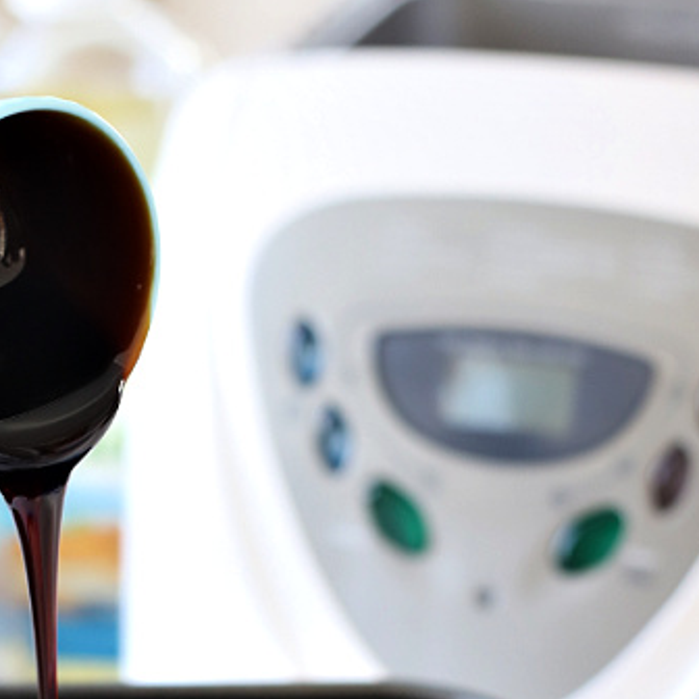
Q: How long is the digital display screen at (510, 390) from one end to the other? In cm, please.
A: 6.1
